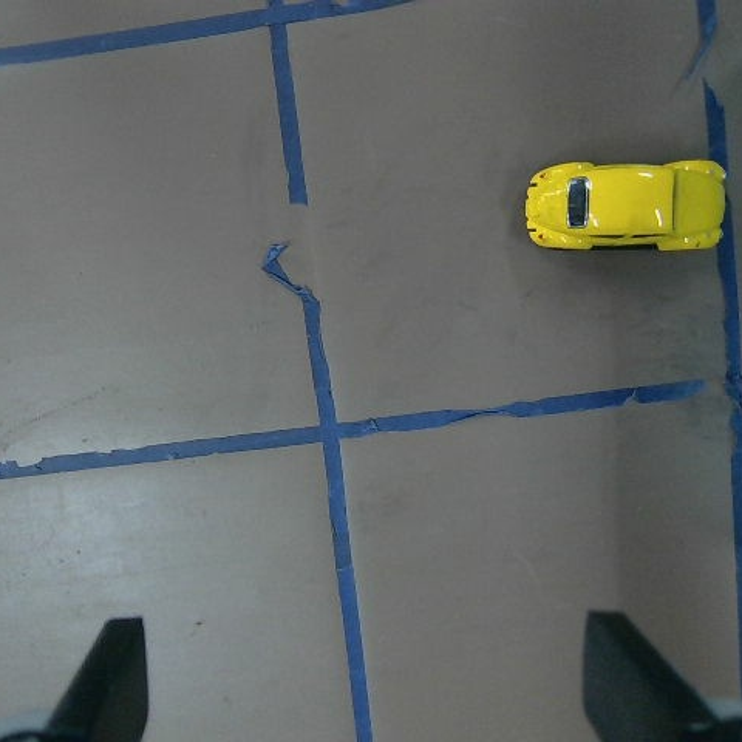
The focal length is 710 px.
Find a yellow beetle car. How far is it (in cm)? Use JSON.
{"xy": [585, 204], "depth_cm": 37.3}
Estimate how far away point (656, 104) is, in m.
0.400
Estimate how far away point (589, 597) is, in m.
0.434
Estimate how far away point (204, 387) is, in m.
0.425
